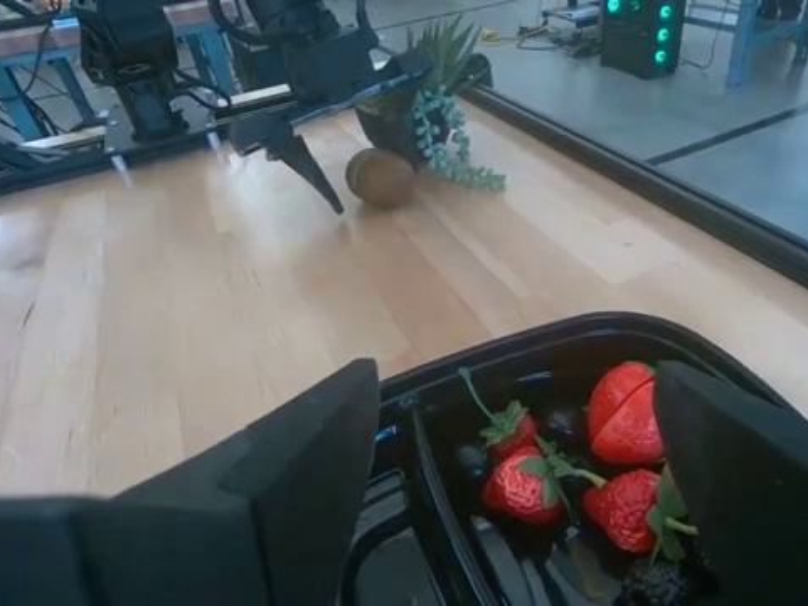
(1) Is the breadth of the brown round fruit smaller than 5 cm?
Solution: Nope.
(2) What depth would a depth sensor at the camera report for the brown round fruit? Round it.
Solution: 48 cm.
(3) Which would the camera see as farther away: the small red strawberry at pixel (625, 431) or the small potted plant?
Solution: The small potted plant.
